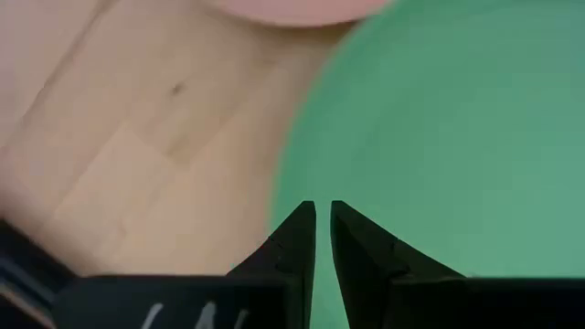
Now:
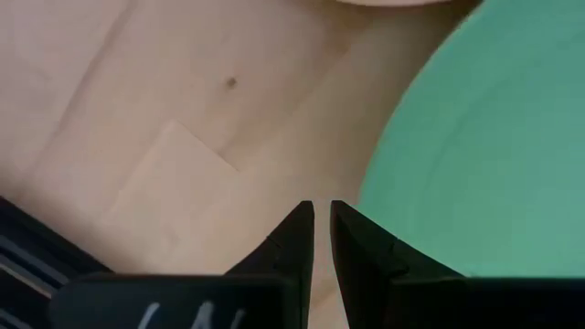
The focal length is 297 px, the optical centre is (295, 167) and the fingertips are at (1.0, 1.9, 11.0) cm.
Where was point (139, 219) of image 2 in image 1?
[90, 212]
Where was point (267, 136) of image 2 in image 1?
[206, 138]
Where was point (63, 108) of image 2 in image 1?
[27, 107]
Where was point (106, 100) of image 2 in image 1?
[67, 102]
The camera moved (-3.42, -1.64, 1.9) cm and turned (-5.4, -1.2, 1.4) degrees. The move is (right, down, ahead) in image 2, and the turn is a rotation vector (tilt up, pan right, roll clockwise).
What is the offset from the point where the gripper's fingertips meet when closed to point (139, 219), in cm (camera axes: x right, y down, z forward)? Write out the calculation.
In image 1: (90, 212)
Lens distortion: small
With the camera's turn undone = (90, 212) rotated by (5.4, 1.2, -1.4) degrees = (102, 188)
Shift in x = 102 − 139 = -37 px
Pixels from centre = 102 − 295 = -193 px
Depth = (focal length × move right − pixels from centre × move ahead) / shift = (297 × (-3.42) − (-193) × 1.9) / (-37) = (-1015.74 − (-366.7)) / (-37) = -649.04 / (-37) = 17.5 cm
Right of the camera = (x − centre x) × depth / focal length = (139 − 295) × 17.5 / 297 = -9.2 cm
Down from the camera = (y − centre y) × depth / focal length = (219 − 167) × 17.5 / 297 = 3.1 cm
From the fingertips = (right, down, depth) − fingertips = (-9.2, 3.1, 17.5) − (1.0, 1.9, 11.0) = (-10.2, 1.2, 6.5) cm
Would closing now pinch that exact spot? no
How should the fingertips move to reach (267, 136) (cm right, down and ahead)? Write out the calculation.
In image 1: (206, 138)
Lens distortion: small
With the camera's turn undone = (206, 138) rotated by (5.4, 1.2, -1.4) degrees = (211, 112)
Shift in x = 211 − 267 = -56 px
Pixels from centre = 211 − 295 = -84 px
Depth = (focal length × move right − pixels from centre × move ahead) / shift = (297 × (-3.42) − (-84) × 1.9) / (-56) = (-1015.74 − (-159.6)) / (-56) = -856.14 / (-56) = 15.3 cm
Right of the camera = (x − centre x) × depth / focal length = (267 − 295) × 15.3 / 297 = -1.4 cm
Down from the camera = (y − centre y) × depth / focal length = (136 − 167) × 15.3 / 297 = -1.6 cm
From the fingertips = (right, down, depth) − fingertips = (-1.4, -1.6, 15.3) − (1.0, 1.9, 11.0) = (-2.4, -3.5, 4.3) cm
Would closing now pinch that exact spot? no
